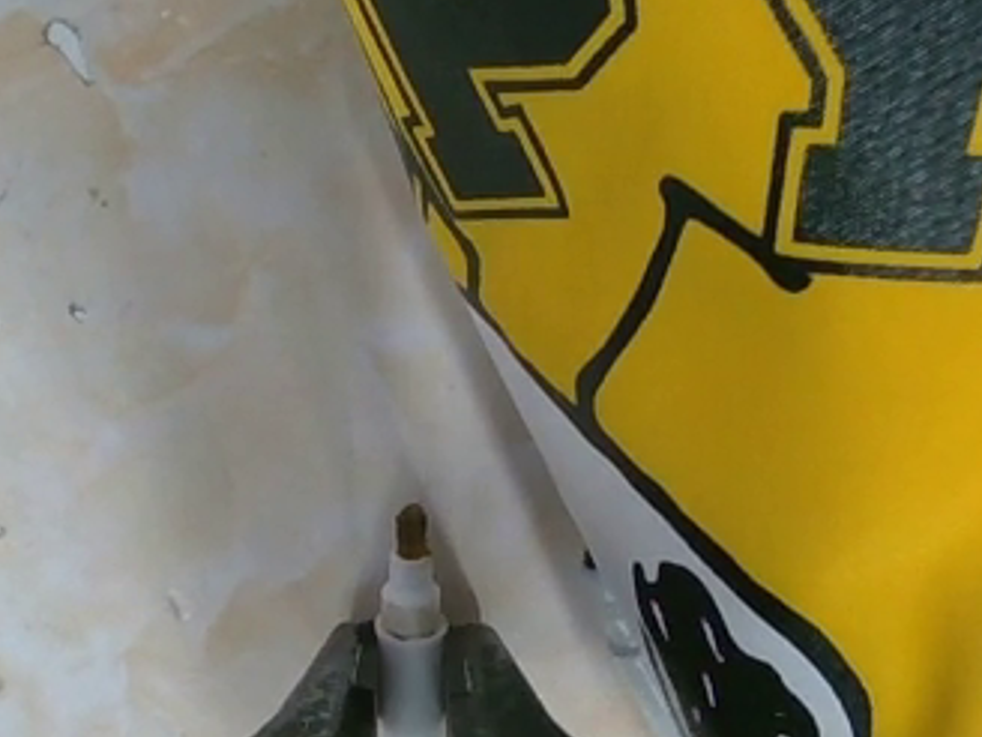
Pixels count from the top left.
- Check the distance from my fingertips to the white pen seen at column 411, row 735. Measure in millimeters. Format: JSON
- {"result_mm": 12}
